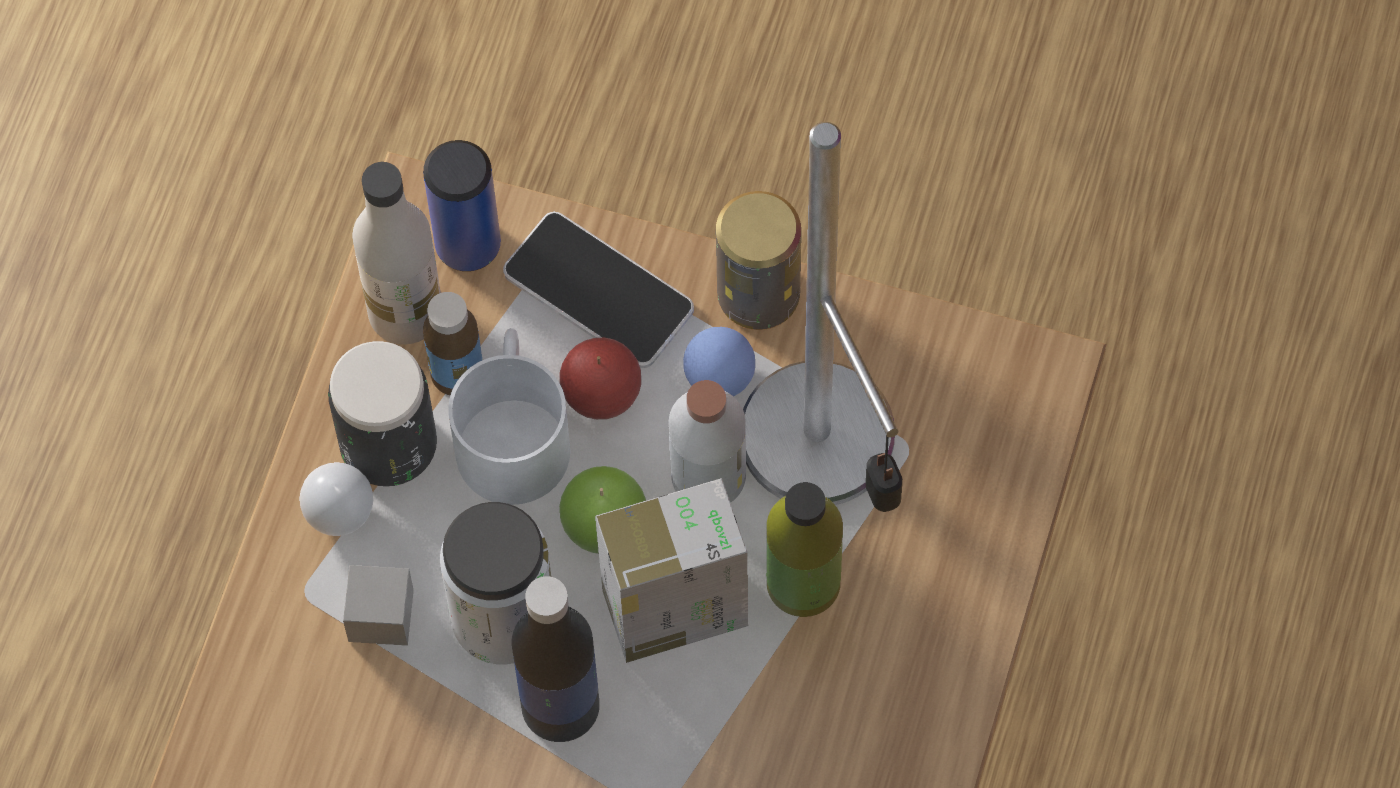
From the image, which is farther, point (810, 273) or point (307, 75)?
point (307, 75)

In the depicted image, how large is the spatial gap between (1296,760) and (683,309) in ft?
2.788

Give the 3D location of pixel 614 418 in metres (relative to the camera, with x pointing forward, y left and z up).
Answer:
(3.369, 0.067, -0.019)

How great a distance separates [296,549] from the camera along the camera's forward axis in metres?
3.329

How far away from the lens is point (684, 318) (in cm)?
339.4

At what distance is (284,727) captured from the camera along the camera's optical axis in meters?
3.270

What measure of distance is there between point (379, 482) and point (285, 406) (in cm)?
73.7

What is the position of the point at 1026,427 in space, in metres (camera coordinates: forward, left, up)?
(3.362, -0.256, -0.026)

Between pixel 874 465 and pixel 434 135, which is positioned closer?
pixel 874 465

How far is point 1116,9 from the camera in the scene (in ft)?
13.834

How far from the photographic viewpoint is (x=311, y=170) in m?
4.157

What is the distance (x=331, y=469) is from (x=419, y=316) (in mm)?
148

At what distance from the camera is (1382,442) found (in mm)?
4026

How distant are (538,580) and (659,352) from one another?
1.207 feet

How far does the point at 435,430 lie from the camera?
3343 mm

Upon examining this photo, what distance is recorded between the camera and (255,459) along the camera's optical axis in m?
4.035

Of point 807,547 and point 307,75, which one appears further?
point 307,75
